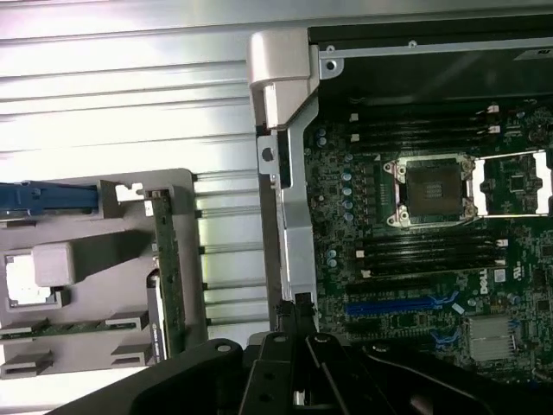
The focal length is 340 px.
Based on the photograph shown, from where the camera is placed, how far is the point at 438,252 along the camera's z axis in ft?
1.166

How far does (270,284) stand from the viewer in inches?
14.10

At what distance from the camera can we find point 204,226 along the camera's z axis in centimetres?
37.1

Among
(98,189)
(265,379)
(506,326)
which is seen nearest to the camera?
(265,379)

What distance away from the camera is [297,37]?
20.0 centimetres

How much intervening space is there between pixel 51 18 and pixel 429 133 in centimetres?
42.2

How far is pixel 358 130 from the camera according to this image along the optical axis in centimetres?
34.2

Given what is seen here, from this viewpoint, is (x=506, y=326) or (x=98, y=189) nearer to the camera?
(x=98, y=189)

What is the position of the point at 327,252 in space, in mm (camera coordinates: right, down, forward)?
(53, 41, 348)

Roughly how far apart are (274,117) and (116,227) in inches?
9.50

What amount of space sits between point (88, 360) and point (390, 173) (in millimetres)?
380

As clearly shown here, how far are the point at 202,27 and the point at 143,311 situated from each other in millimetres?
312

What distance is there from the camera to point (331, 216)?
13.94 inches

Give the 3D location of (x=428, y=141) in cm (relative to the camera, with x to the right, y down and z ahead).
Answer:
(15.9, -7.3, 35.3)

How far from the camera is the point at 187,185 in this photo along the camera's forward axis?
0.364 meters

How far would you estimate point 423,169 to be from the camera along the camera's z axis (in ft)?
1.159

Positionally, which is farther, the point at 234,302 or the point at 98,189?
the point at 234,302

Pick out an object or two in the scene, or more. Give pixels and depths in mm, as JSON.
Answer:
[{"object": "gpu", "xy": [163, 269], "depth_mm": 293}]
